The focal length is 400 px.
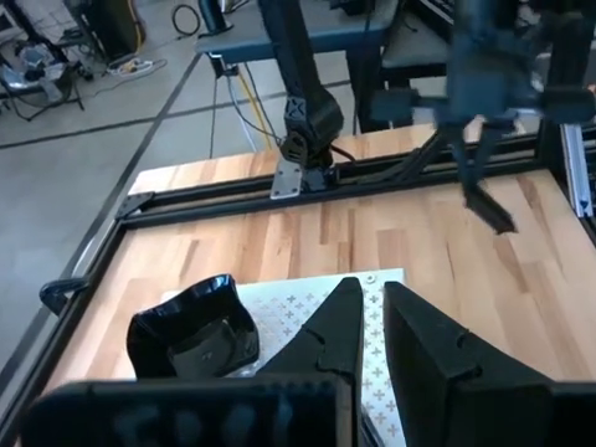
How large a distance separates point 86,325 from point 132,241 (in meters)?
0.165

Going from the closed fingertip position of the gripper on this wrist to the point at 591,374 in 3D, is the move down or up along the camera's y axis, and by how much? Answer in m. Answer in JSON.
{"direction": "down", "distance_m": 0.133}

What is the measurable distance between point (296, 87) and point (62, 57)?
4.277 metres

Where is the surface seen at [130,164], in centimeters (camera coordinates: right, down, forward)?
(-109.7, -39.0, 278.5)

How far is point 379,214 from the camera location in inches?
24.15

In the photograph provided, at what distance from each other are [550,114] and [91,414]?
374 millimetres

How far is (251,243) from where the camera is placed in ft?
2.116

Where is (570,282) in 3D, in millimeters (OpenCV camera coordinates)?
(326, 71, 448)

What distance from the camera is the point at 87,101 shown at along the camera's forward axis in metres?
3.770

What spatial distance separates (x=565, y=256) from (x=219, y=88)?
10.446ft

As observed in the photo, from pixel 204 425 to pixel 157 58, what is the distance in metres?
4.651

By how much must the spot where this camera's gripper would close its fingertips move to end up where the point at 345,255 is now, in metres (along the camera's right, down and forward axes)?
(0.049, 0.026, 0.468)

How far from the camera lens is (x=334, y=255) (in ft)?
1.907

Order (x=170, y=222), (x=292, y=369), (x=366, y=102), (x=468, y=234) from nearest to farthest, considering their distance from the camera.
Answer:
(x=292, y=369) → (x=468, y=234) → (x=170, y=222) → (x=366, y=102)

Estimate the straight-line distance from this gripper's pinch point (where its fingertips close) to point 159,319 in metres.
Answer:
0.264

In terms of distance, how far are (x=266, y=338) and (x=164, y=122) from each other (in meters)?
3.050

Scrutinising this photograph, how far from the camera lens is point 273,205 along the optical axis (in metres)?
0.685

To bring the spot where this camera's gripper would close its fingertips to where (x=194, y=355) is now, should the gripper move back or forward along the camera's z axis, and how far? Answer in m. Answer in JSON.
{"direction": "forward", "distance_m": 0.222}

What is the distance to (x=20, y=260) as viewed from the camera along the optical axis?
2.328m

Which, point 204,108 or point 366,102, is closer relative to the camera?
point 366,102

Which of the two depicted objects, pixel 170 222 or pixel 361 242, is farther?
pixel 170 222

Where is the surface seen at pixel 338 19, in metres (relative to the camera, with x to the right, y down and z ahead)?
(0.088, -0.441, 0.865)

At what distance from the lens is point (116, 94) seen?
3.734 m

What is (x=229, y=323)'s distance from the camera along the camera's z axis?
339mm

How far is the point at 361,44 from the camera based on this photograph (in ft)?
2.754

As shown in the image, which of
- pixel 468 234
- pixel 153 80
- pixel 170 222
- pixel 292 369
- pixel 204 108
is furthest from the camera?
pixel 153 80

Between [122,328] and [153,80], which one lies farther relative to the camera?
[153,80]
